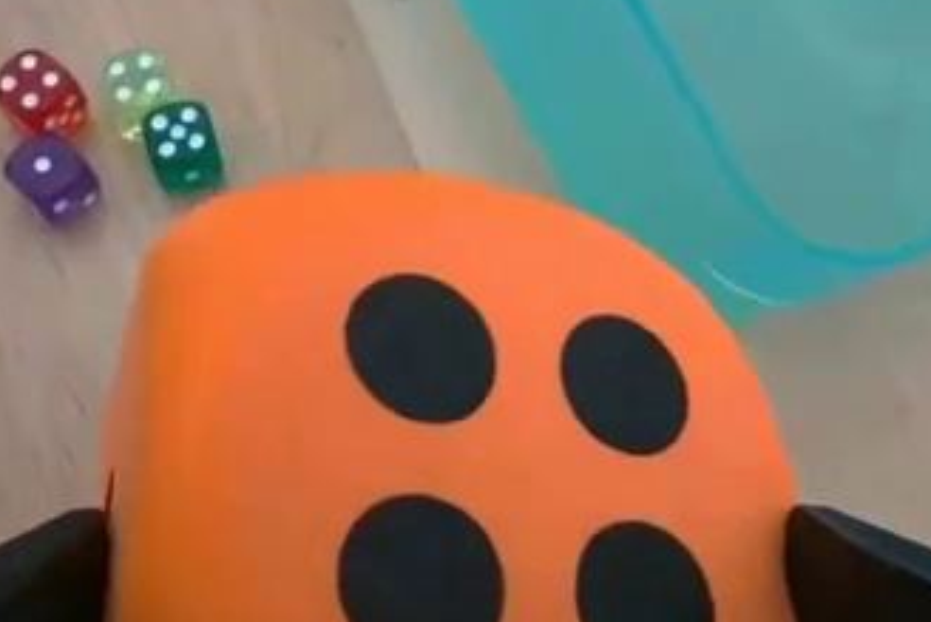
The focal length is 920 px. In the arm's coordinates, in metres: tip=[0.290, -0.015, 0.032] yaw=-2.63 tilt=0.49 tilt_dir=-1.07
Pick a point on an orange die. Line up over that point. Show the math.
Orange die: at (432, 529)
Going straight down, the gripper lands at: (443, 549)
Gap right in the picture ≈ -0.003 m
Gap up in the picture ≈ 0.003 m
Picture right, in the arm's axes = (cos(yaw), sin(yaw)) = (cos(-2.63), sin(-2.63)) = (-0.872, -0.490)
Picture up, in the arm's axes = (-sin(yaw), cos(yaw)) = (0.490, -0.872)
Move = gap right · picture right + gap up · picture up = -0.003 · (-0.872, -0.490) + 0.003 · (0.490, -0.872) = (0.004, -0.001) m
New position = tip + move = (0.290, -0.015) + (0.004, -0.001) = (0.294, -0.016) m
Distance to move = √(0.004² + (-0.001)²) = 0.004 m
Lined up before the move (within 0.02 m)? 0.004 < 0.02, so yes
